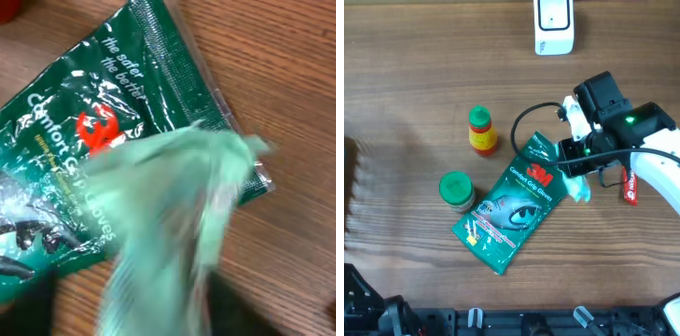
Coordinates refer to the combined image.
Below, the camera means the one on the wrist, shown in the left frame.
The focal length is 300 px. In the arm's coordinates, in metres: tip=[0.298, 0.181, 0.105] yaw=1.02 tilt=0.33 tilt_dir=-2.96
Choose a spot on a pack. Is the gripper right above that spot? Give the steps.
Pack: pixel (4, 187)
Going straight down, the gripper lands at: (161, 208)
Gap right in the image ≈ -0.116 m
Gap up in the image ≈ -0.003 m
Image right, in the arm's axes = (cos(yaw), sin(yaw)) = (cos(1.02), sin(1.02)) = (0.523, 0.852)
Image up, in the arm's axes = (-sin(yaw), cos(yaw)) = (-0.852, 0.523)
Move = gap right · image right + gap up · image up = -0.116 · (0.523, 0.852) + (-0.003) · (-0.852, 0.523) = (-0.058, -0.100) m
Target = tip + move = (0.298, 0.181) + (-0.058, -0.100) = (0.240, 0.081) m
Distance to move = √((-0.058)² + (-0.100)²) = 0.116 m
Lined up (within 0.02 m)? 0.116 ≥ 0.02, so no
